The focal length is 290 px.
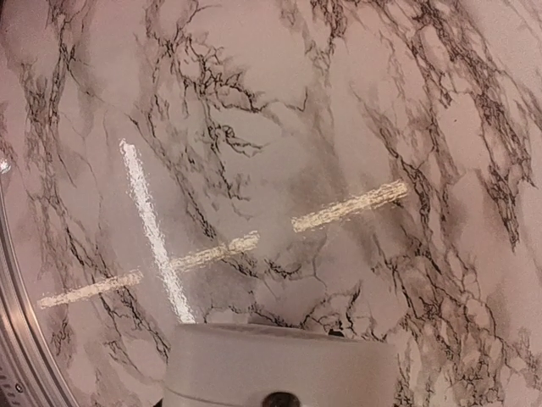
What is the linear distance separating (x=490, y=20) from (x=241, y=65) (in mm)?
227

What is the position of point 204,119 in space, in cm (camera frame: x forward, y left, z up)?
(17.7, 3.8, 5.2)

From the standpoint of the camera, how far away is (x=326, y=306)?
0.171 metres

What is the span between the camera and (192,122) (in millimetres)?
177

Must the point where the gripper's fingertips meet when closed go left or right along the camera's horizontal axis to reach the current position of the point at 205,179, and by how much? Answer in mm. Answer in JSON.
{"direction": "left", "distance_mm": 38}

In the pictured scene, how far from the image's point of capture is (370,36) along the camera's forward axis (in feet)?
0.569

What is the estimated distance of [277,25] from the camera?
0.579 ft

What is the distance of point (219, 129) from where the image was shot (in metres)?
0.176

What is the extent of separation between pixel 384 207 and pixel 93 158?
7.76 inches

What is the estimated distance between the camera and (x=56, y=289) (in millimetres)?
179

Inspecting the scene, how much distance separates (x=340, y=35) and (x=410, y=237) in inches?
5.65

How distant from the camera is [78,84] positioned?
0.597 feet

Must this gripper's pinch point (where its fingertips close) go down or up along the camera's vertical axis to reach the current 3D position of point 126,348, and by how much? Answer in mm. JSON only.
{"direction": "down", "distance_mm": 54}

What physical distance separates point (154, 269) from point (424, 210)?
179 mm

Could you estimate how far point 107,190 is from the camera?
0.587ft

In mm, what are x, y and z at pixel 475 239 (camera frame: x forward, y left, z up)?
(167, -148, -27)

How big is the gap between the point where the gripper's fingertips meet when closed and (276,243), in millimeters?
84

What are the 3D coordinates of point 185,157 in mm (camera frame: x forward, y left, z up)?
(177, 49, 28)

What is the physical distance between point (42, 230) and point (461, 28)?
37.0 centimetres

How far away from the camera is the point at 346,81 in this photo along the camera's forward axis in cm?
17.4

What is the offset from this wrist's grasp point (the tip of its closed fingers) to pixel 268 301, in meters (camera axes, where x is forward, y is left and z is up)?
(0.079, 0.000, -0.010)

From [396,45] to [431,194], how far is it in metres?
0.107
